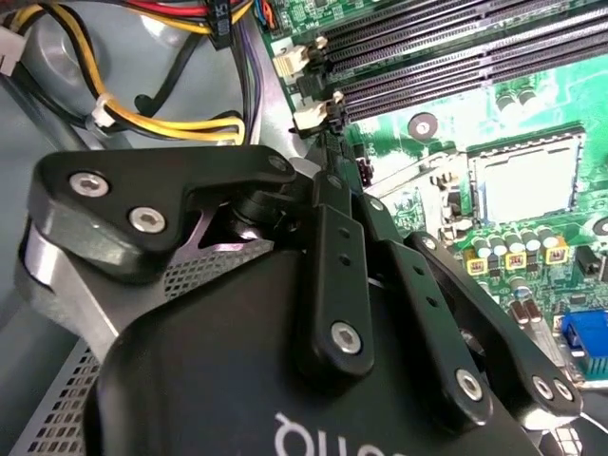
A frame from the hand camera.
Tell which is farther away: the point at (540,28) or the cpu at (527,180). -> My answer is the cpu at (527,180).
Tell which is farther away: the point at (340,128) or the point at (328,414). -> My answer is the point at (340,128).
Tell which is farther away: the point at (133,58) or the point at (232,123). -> My answer is the point at (133,58).
